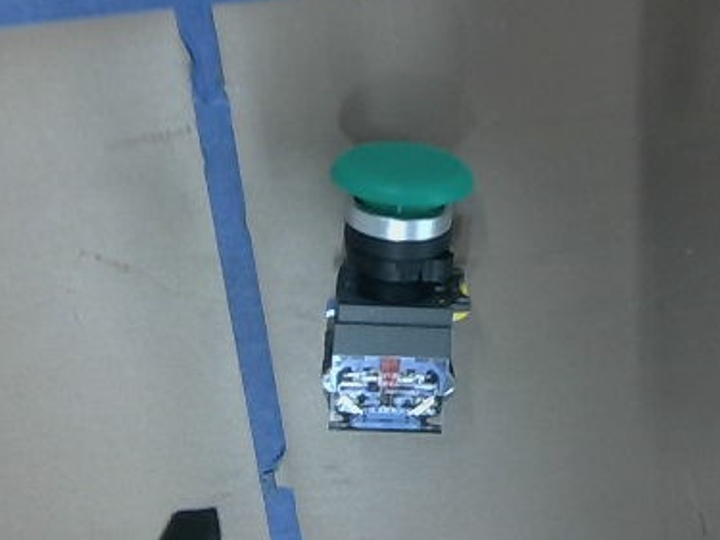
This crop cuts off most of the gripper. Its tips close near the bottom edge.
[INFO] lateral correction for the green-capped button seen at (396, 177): left
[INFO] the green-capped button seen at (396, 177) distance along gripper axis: 7.7 centimeters
